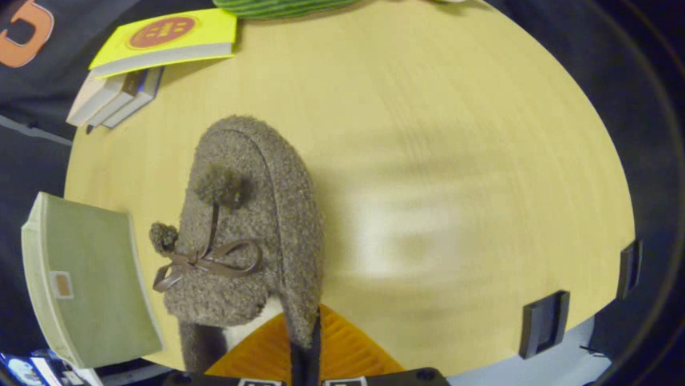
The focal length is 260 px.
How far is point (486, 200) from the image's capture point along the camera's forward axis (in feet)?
0.808

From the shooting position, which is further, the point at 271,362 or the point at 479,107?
the point at 479,107

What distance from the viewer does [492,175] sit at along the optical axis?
251 millimetres

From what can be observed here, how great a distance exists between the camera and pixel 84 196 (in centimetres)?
39.4

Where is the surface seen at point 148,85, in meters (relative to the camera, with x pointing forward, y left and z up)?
(0.378, 0.376, 0.264)

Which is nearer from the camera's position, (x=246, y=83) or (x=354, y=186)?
(x=354, y=186)

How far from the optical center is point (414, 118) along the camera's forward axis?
280 millimetres

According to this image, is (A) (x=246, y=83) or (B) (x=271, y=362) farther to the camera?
(A) (x=246, y=83)

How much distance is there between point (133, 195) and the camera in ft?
1.130

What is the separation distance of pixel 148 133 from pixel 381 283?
469 millimetres

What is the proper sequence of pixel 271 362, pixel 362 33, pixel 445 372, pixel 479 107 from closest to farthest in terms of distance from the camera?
pixel 271 362 < pixel 445 372 < pixel 479 107 < pixel 362 33

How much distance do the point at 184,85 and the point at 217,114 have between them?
14.4 cm

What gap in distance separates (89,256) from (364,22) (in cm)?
56.8

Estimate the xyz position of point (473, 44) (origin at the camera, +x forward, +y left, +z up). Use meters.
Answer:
(0.289, -0.202, 0.251)

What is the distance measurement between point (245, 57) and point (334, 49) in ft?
0.496

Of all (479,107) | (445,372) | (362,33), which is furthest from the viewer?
(362,33)

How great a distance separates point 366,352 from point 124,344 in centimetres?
36.4

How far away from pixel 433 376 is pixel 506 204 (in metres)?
0.234

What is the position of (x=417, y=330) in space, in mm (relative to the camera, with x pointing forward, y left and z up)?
(228, -83, -158)

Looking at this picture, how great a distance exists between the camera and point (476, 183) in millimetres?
252

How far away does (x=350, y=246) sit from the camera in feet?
0.860

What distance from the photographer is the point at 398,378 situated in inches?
2.56

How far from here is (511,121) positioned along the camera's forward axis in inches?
10.14
